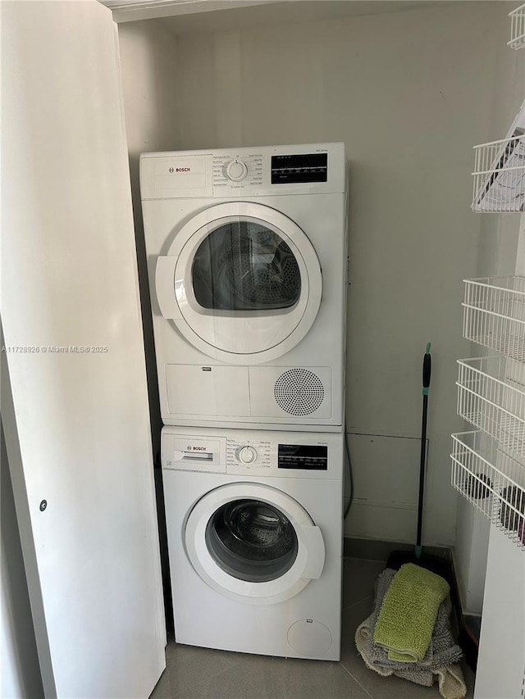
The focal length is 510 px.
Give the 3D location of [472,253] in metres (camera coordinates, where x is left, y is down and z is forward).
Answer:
(-0.85, -0.39, 2.07)

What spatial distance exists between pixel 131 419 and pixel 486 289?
3.61ft

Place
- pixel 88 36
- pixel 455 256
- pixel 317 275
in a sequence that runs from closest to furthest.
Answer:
pixel 88 36 → pixel 317 275 → pixel 455 256

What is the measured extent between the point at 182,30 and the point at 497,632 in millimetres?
2390

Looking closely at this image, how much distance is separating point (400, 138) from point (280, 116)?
0.51 meters

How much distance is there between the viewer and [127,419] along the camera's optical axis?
1595 millimetres

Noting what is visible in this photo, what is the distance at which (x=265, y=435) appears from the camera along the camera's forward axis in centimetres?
179

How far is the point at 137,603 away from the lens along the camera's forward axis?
1682 mm

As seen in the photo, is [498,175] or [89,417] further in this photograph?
[89,417]

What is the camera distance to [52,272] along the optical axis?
121cm

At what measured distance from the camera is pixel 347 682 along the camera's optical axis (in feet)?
6.04

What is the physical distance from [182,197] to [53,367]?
29.1 inches

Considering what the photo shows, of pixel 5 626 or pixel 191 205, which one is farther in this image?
pixel 191 205

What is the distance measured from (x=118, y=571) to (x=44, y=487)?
51 cm

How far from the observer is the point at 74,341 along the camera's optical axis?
1310 millimetres

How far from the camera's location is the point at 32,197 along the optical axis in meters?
1.14

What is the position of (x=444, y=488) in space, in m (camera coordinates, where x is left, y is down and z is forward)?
(-0.82, 0.63, 2.30)

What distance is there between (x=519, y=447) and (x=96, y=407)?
1100 millimetres

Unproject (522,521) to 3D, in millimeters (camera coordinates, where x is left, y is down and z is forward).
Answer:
(-597, 396, 1169)

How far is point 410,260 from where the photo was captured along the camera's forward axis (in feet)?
7.01

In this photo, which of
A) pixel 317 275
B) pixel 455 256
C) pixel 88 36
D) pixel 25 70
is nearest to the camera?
pixel 25 70

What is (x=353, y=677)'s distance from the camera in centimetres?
186
